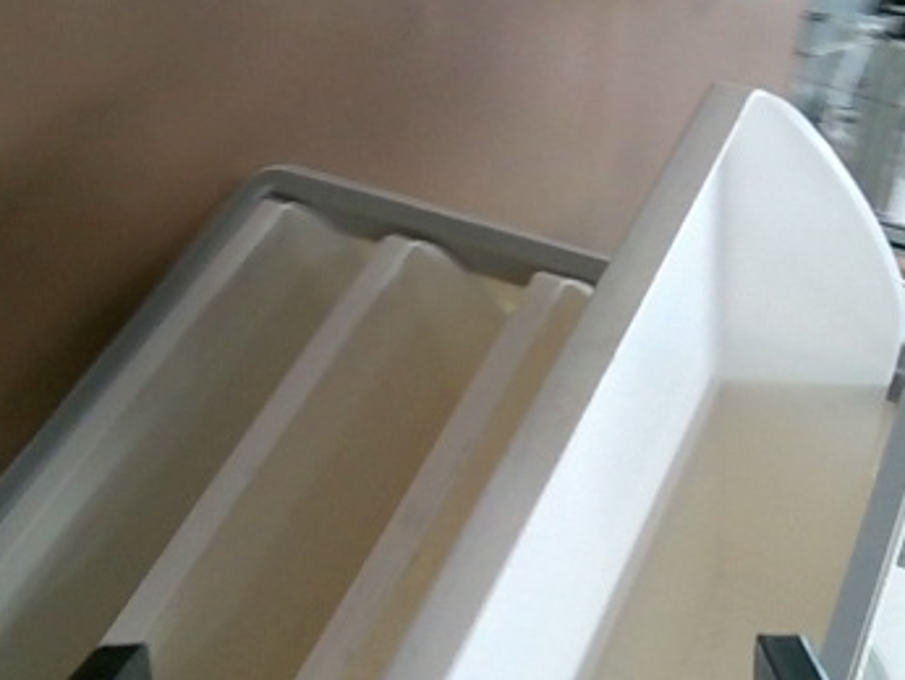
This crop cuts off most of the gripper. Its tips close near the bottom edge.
Question: What horizontal-and-vertical displacement aligns the gripper with the drawer seen at x=725, y=341 in inches?
Answer: right by 3.0 inches, then up by 1.0 inches

Question: How far is the drawer seen at x=725, y=341 in front of your fingers, counting only the gripper's forward direction in inches?
Answer: 6.7 inches

